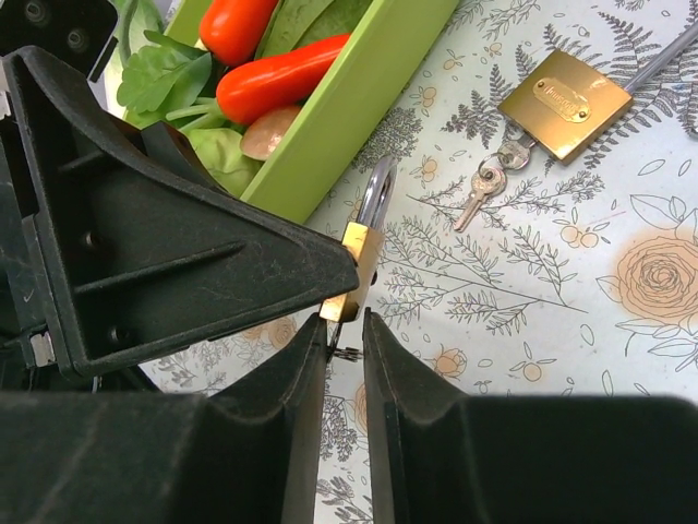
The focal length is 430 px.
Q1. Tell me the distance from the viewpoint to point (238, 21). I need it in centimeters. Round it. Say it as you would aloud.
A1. Thirty-four centimetres.

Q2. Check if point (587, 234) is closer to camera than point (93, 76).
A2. No.

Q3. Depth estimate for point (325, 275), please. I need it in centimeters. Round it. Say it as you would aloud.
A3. Twelve centimetres.

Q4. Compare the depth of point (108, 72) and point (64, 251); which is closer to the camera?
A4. Point (64, 251).

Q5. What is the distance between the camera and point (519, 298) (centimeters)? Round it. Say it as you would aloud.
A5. Twenty-four centimetres.

